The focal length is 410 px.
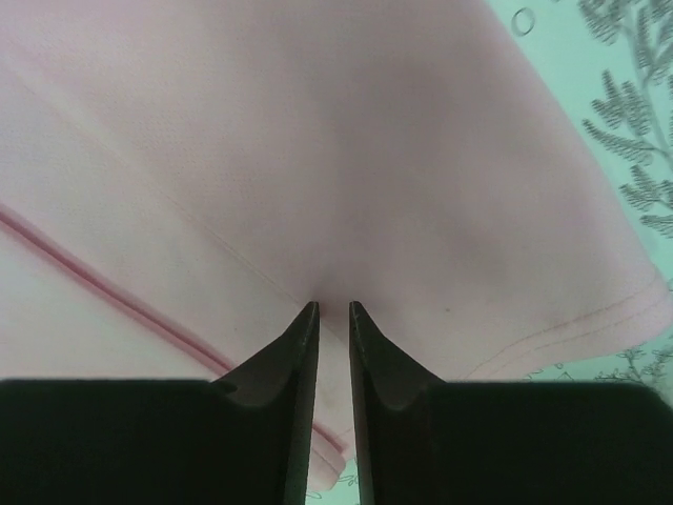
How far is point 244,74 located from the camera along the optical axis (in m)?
0.119

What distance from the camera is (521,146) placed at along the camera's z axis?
13.0 cm

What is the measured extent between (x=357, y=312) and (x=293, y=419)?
0.063 metres

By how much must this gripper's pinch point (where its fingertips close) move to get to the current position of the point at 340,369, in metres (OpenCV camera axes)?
(0.003, 0.029, 0.026)

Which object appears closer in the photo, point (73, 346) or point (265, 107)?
point (265, 107)

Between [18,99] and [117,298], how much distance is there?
72 mm

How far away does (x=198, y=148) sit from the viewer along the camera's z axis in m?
0.129

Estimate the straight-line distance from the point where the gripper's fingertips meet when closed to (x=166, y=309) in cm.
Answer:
6.5

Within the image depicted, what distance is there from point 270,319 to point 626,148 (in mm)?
136

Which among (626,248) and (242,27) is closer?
(242,27)

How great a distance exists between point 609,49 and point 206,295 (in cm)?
15.2

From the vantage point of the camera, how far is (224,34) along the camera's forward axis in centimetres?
11.4

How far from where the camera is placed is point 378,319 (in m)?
0.163

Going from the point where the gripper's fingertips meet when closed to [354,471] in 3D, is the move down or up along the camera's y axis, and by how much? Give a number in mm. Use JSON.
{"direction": "down", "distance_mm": 90}

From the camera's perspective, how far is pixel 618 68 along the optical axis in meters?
0.120

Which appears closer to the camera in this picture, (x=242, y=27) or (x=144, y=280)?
(x=242, y=27)

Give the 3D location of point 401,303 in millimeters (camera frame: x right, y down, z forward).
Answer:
(25, 18, 159)

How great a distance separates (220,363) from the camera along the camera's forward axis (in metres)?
0.172

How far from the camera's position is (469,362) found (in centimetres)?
17.5

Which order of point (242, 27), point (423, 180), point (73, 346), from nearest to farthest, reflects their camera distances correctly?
point (242, 27)
point (423, 180)
point (73, 346)

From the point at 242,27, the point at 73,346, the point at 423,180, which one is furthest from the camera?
the point at 73,346

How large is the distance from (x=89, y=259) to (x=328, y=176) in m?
0.091

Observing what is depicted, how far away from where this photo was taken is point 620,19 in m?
0.114

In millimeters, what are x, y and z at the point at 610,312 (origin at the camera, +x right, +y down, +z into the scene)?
(107, 22, 160)

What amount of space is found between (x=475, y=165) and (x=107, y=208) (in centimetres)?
12.3

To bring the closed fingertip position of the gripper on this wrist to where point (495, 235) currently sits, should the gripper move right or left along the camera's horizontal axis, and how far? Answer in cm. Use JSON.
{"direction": "right", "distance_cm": 5.7}

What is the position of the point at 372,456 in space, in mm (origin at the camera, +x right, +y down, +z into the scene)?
(5, 26, 54)
